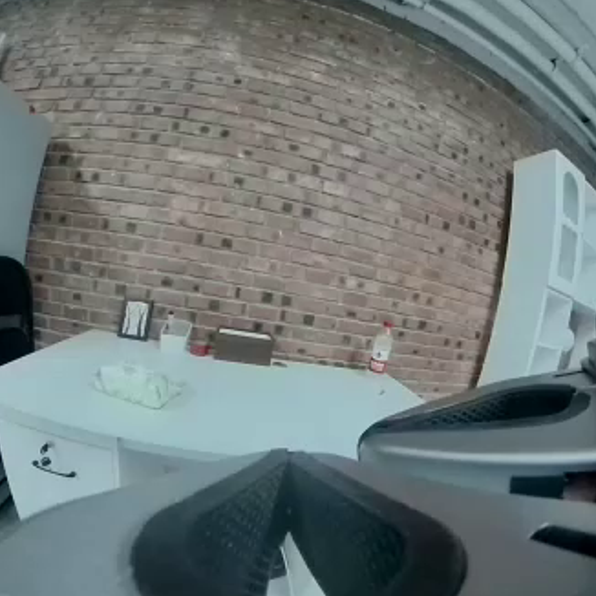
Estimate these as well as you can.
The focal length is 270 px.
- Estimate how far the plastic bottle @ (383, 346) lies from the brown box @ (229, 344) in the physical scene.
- about 549mm
